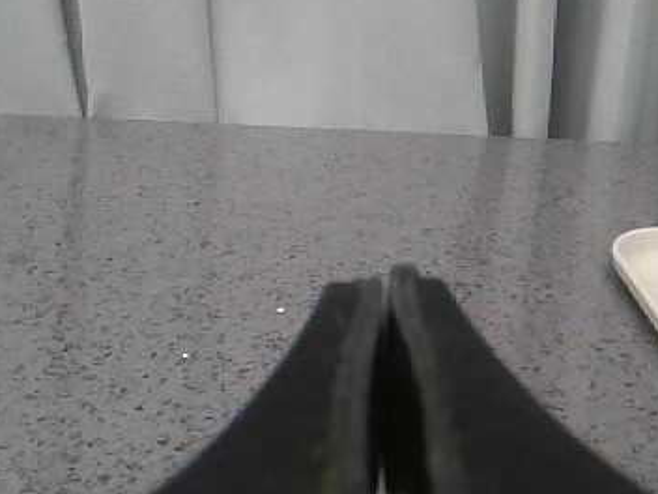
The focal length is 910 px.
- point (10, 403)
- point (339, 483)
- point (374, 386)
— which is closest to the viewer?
point (339, 483)

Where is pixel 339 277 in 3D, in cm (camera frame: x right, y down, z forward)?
(0.5, 1.3, 41.0)

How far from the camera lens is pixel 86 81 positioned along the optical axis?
24.85 inches

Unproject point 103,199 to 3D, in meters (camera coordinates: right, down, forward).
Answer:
(-0.119, -0.026, 0.495)

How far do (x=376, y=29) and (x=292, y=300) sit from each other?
283 millimetres

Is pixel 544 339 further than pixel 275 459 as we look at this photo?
Yes

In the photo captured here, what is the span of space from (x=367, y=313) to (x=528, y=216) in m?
0.39

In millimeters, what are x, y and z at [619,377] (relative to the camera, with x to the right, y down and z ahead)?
(107, 47, 342)

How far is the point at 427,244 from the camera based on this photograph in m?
0.45

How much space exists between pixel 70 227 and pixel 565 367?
0.25 metres

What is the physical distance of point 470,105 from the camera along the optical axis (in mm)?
637

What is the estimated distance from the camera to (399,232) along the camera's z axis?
46.4 centimetres

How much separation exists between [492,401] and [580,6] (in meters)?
0.60

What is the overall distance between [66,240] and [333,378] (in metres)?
0.37

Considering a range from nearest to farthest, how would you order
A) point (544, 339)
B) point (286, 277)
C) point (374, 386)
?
point (374, 386), point (544, 339), point (286, 277)

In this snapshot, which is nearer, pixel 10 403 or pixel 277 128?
pixel 10 403

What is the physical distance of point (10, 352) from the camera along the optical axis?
349 mm

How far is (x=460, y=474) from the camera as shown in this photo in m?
0.07

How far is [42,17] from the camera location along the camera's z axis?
0.61 m

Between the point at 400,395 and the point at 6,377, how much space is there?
260 mm

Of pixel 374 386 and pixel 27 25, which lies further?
pixel 27 25

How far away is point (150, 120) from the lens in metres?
0.64

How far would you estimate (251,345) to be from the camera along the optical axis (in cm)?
35.7
